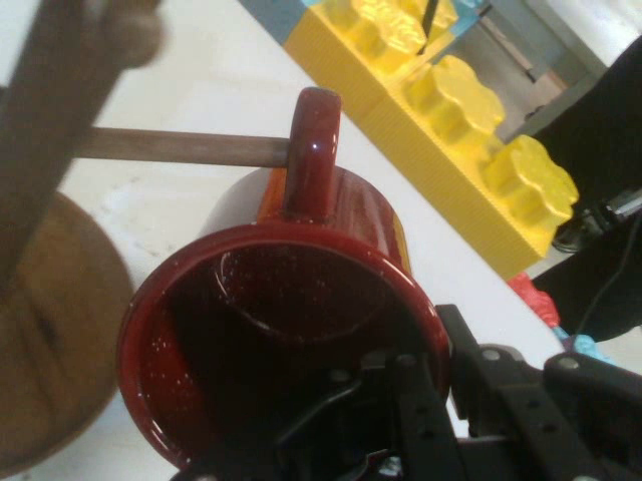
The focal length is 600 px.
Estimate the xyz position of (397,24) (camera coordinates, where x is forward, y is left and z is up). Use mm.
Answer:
(821, -101, 290)

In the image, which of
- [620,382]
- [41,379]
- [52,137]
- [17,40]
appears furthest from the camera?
[17,40]

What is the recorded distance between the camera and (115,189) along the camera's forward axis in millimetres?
351

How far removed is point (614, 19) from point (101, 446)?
1432mm

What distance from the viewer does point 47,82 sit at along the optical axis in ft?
0.502

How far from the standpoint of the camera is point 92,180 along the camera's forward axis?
1.132 feet

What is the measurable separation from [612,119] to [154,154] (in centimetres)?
81.0

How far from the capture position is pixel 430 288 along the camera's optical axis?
0.467 metres

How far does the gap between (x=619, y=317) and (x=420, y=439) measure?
3.204 feet

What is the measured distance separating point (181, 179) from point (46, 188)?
0.201m

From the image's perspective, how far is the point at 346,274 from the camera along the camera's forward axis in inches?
8.59

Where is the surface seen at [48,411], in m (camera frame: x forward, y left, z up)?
(0.255, 0.114, -0.072)

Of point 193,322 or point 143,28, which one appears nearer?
point 143,28

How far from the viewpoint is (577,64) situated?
1.151 m

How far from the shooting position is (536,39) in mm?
1162

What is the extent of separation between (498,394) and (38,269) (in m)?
0.233

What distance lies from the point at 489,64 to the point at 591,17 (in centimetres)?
117.0

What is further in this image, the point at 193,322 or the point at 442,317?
the point at 193,322

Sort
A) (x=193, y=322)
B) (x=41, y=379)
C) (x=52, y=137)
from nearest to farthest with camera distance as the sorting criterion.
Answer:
(x=52, y=137), (x=193, y=322), (x=41, y=379)

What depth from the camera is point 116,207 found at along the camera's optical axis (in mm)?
345

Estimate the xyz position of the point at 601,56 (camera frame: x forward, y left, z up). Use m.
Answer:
(1.132, -0.516, 0.339)

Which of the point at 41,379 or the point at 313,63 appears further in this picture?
the point at 313,63

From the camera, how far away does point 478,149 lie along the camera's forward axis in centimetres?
83.7
